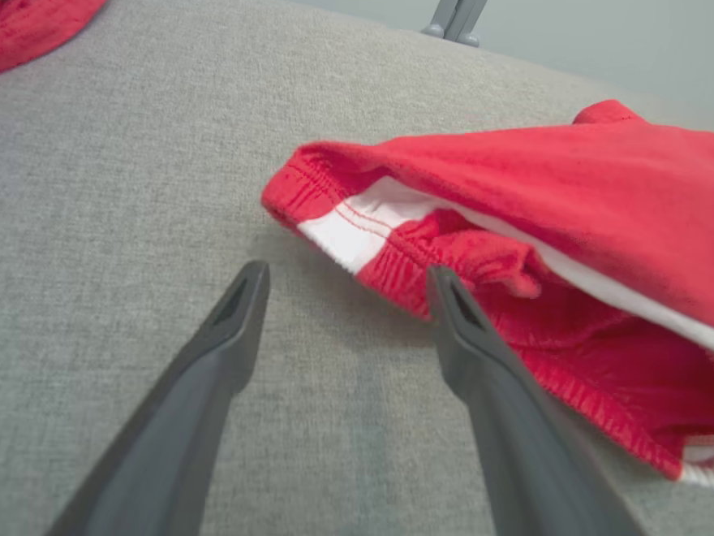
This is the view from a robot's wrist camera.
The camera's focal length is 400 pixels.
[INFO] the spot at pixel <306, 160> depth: 12.4 cm
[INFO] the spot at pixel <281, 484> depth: 11.1 cm
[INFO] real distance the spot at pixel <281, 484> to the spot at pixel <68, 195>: 12.4 cm
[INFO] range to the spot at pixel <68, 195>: 13.6 cm
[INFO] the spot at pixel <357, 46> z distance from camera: 26.2 cm
